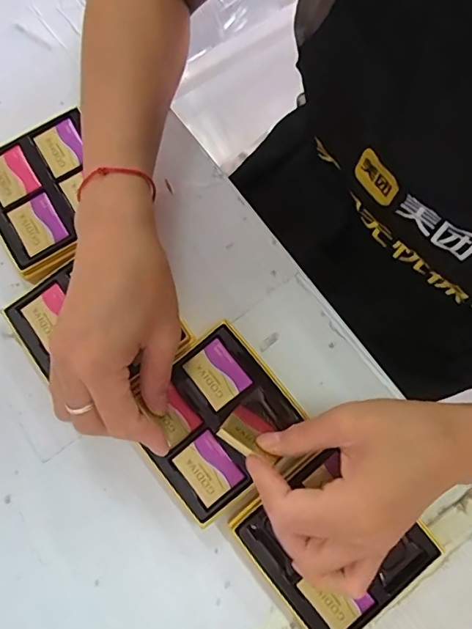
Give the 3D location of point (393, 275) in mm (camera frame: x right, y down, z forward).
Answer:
(141, -35, 434)

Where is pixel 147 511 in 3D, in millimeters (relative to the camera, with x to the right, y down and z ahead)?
(-62, 137, 337)

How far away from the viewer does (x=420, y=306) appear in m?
0.443

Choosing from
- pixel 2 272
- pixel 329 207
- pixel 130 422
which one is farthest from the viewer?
pixel 329 207

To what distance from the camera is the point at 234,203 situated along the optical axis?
0.371 metres

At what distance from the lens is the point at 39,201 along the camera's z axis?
1.127ft

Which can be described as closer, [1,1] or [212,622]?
[212,622]

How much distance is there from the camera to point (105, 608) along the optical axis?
1.066ft

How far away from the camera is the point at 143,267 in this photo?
26.5 centimetres

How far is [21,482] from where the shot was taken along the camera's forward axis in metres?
0.340

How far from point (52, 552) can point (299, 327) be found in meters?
0.233

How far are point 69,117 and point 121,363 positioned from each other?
0.691 feet

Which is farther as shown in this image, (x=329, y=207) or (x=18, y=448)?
(x=329, y=207)

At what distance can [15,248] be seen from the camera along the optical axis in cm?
33.9

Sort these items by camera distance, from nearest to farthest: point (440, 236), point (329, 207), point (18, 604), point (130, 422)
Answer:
1. point (130, 422)
2. point (440, 236)
3. point (18, 604)
4. point (329, 207)

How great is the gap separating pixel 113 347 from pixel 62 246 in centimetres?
12.3

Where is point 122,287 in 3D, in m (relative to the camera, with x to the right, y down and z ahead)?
(-0.061, -0.014, 0.258)

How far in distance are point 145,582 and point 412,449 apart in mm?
204

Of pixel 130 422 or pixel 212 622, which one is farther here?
pixel 212 622

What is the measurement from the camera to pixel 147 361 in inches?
11.05

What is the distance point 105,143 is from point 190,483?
21.6cm

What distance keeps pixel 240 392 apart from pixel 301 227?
0.196 metres

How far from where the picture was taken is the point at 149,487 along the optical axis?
0.339 meters
